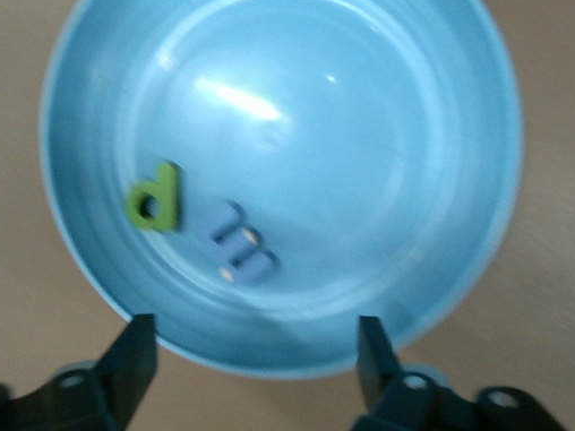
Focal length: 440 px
- What distance is the pale blue letter at (243, 243) from the camera at? (in millimetres) A rough figure will do.
- 202 mm
- What up/down adjustment of the end effector, in its own frame, centers it on the pale blue letter at (243, 243)? (in millimetres) A rough figure will do.
- Up by 31 mm
- How far do I need to slide sideways to line up with the pale blue letter at (243, 243)? (in millimetres) A rough figure will do.
- Left by 8 mm
